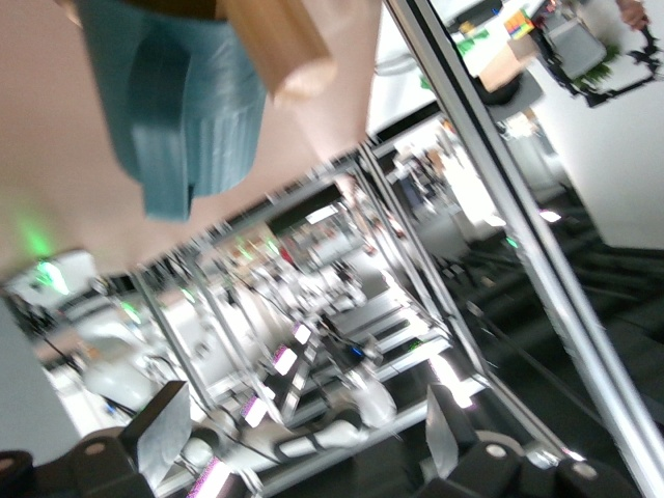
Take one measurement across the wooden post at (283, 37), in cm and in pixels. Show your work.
Physical span ≈ 2.2 cm
Endpoints: (250, 58), (312, 20)
Apparent span = √((312 - 250)² + (58 - 20)²) = 73 px
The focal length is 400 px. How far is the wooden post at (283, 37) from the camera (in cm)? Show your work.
Distance from the camera = focal length × physical span / apparent span = 400 × 2.2 / 73 = 12.1 cm
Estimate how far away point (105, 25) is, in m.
0.14
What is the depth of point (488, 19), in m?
1.03
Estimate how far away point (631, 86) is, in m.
1.43
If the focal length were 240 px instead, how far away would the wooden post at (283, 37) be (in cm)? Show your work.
Distance from the camera = focal length × physical span / apparent span = 240 × 2.2 / 73 = 7.2 cm
